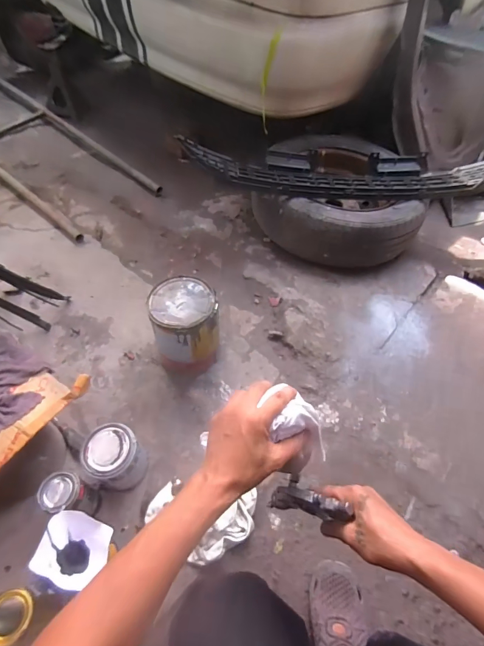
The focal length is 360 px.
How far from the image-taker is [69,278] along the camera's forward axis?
43.90 inches

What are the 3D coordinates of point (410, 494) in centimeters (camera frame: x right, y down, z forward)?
(37.1, 37.7, 78.3)

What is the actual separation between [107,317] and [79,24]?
1.36 meters

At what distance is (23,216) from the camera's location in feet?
4.19

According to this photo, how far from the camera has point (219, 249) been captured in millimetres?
1199

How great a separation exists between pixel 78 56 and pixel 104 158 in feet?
2.88

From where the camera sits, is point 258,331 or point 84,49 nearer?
point 258,331

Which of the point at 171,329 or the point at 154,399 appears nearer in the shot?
the point at 171,329

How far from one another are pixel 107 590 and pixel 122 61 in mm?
2326

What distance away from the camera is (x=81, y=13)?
146.8 centimetres

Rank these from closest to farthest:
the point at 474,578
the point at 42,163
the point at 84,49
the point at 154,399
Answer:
the point at 474,578 < the point at 154,399 < the point at 42,163 < the point at 84,49

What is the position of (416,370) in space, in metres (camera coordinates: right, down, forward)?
(0.464, 0.127, 0.950)

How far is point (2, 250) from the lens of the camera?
1.15m

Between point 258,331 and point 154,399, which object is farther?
point 258,331

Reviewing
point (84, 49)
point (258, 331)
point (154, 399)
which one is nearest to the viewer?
point (154, 399)

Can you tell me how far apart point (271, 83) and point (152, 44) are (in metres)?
0.49

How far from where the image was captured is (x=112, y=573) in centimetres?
35.1

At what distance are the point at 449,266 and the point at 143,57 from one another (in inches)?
52.93

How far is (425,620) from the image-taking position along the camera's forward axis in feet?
2.21

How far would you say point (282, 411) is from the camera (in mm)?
437

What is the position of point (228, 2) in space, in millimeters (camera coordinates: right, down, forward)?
(-37, -907, 1008)

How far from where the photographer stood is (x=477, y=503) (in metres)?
0.78

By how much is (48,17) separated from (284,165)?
5.860 ft
